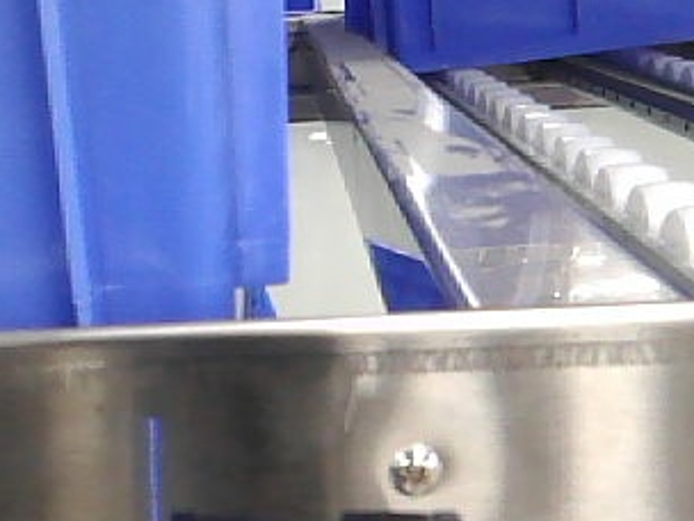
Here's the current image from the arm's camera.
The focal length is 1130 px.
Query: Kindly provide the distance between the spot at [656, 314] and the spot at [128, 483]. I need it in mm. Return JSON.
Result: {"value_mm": 93}
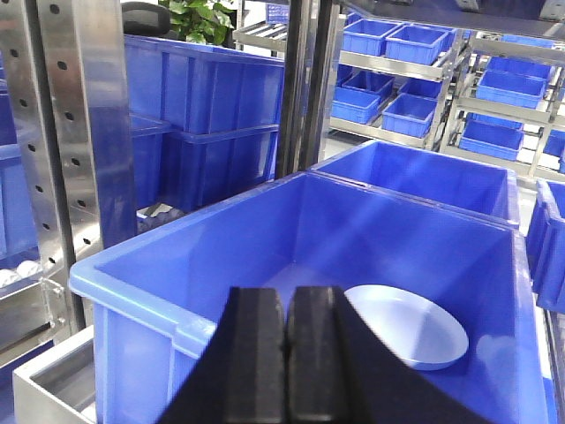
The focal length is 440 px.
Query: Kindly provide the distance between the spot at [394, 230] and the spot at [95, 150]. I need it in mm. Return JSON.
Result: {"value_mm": 444}
